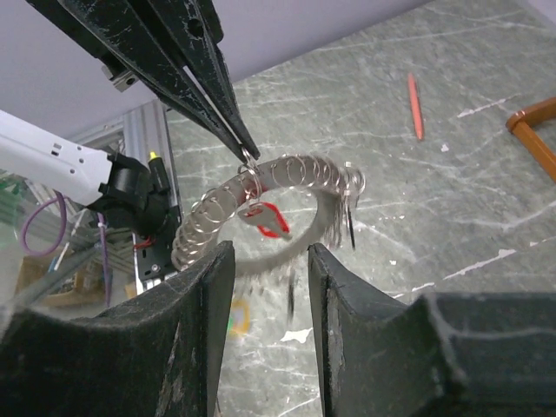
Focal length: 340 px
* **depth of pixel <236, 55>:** 690 mm
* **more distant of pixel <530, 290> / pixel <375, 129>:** pixel <375, 129>
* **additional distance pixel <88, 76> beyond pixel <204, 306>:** 542 mm
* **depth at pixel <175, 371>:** 76 mm
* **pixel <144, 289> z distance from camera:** 528 mm
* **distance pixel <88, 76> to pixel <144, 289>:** 420 mm
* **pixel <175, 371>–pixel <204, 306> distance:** 23 mm
